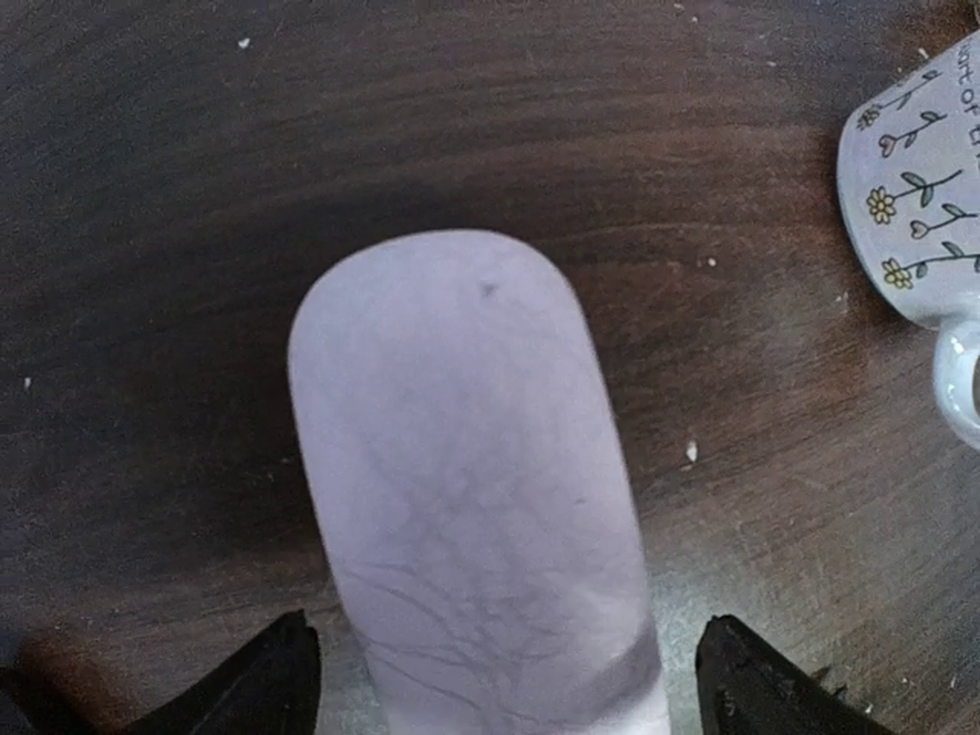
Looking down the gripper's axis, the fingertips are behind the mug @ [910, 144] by 57 millimetres.
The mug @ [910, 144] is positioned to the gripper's right.
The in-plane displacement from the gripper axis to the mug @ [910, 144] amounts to 110 millimetres to the right and 105 millimetres up.
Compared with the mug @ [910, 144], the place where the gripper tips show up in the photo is lower.
